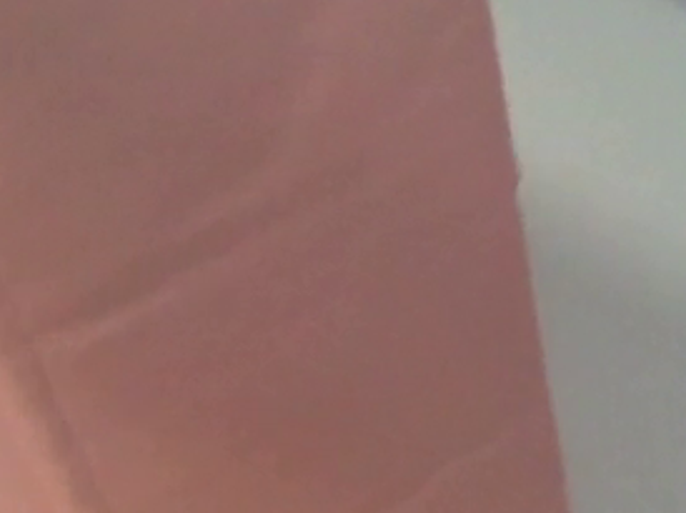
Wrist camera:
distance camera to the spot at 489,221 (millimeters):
89
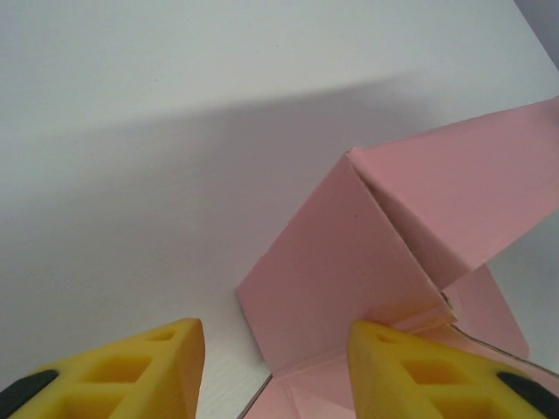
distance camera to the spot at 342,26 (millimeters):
286
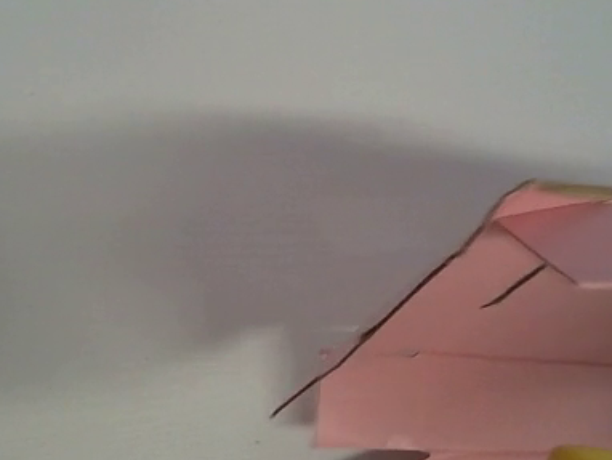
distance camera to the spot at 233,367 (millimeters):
245
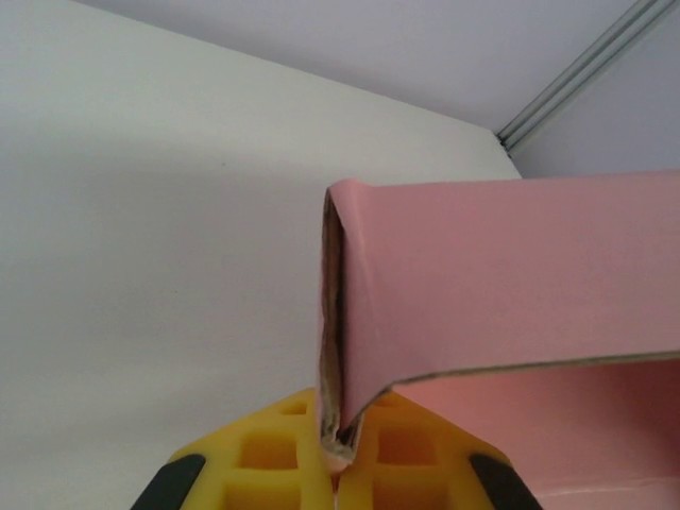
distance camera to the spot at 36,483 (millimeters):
182
